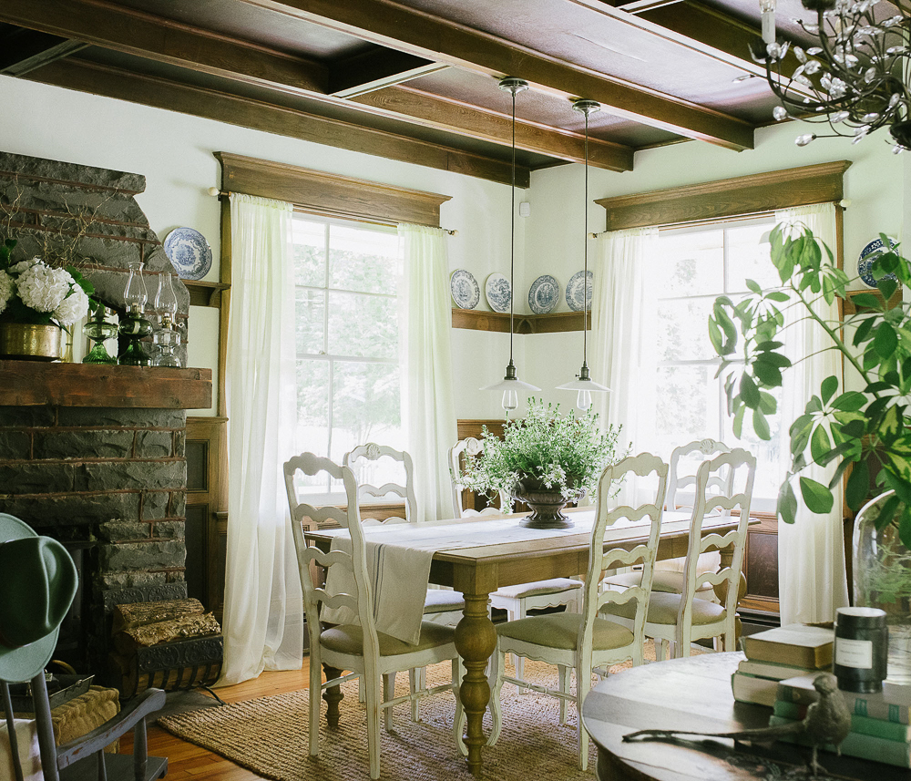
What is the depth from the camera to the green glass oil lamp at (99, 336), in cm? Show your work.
Opposite edges: (101, 303), (99, 364)
Physical span across the line of sight ≈ 26.3 cm
Span in pixels = sqrt((101 - 99)^2 + (364 - 303)^2) = 61 px
Focal length ≈ 920 px
Depth = focal length * physical span / span in pixels = 920 * 26.3 / 61 = 396.7 cm
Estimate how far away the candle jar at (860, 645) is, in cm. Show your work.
Opposite edges: (862, 607), (859, 693)
Physical span across the line of sight ≈ 13.6 cm
Span in pixels = sqrt((862 - 859)^2 + (693 - 607)^2) = 86 px
Depth = focal length * physical span / span in pixels = 920 * 13.6 / 86 = 145.5 cm
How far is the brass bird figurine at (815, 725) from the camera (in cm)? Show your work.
Opposite edges: (624, 741), (834, 675)
Physical span across the line of sight ≈ 31.2 cm
Span in pixels = sqrt((834 - 624)^2 + (741 - 675)^2) = 220 px
Depth = focal length * physical span / span in pixels = 920 * 31.2 / 220 = 130.5 cm
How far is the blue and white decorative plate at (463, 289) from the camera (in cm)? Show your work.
Opposite edges: (464, 270), (464, 309)
Physical span across the line of sight ≈ 26.1 cm
Span in pixels = 309 - 270 = 39 px
Depth = focal length * physical span / span in pixels = 920 * 26.1 / 39 = 615.7 cm
